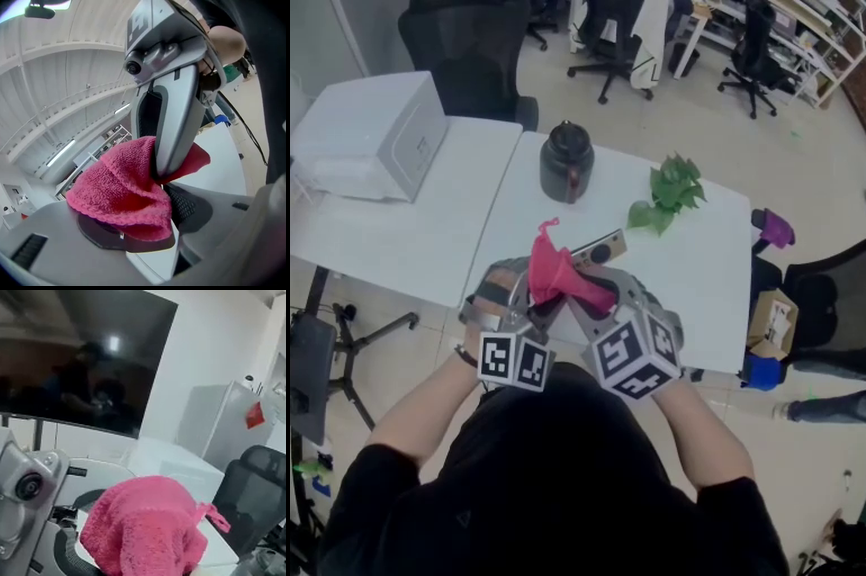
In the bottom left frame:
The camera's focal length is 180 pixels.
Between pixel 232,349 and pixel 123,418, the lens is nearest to pixel 123,418.
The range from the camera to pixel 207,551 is 51cm.
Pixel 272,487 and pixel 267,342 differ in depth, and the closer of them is pixel 272,487.
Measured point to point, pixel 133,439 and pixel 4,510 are 84cm apart.
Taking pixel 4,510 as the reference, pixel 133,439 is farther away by 84cm.
